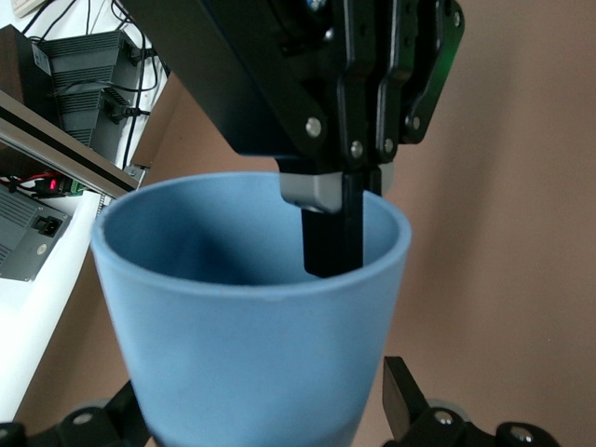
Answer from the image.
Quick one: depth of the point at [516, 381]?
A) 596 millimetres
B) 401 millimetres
B)
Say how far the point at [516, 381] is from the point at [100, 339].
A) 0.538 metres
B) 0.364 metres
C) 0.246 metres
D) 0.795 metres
A)
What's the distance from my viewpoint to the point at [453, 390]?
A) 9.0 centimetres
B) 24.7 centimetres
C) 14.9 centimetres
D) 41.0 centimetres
D)
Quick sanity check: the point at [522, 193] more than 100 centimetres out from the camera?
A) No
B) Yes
A)
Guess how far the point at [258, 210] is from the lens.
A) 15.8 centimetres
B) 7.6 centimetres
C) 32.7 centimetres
A)
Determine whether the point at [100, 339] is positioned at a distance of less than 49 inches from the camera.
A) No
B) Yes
B)
